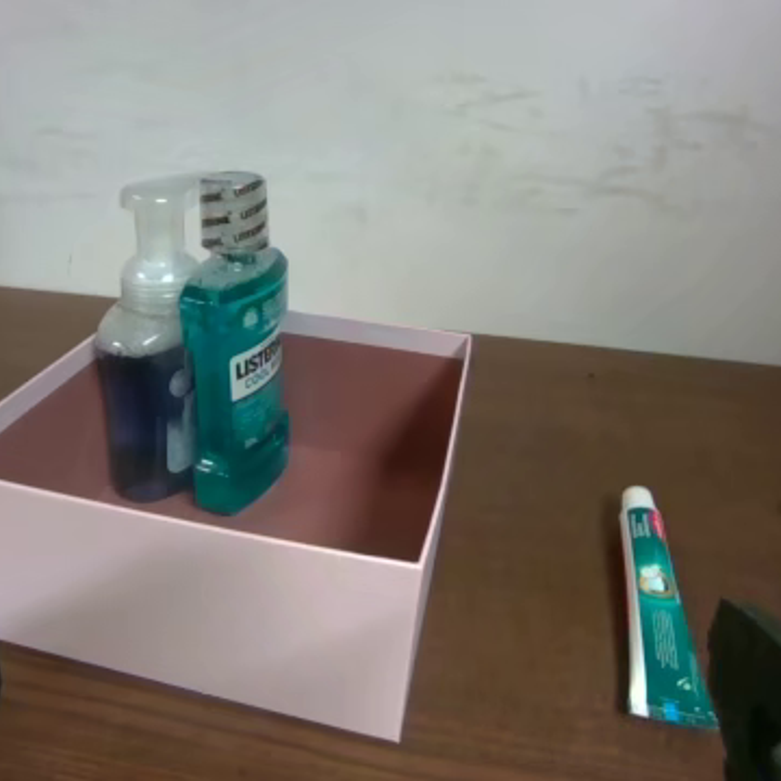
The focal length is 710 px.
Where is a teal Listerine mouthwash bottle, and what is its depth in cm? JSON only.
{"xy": [237, 289], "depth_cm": 33.1}
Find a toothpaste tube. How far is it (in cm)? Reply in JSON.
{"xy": [671, 697], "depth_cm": 28.4}
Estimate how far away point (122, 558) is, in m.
0.257
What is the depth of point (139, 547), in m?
0.251
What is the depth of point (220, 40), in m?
0.548
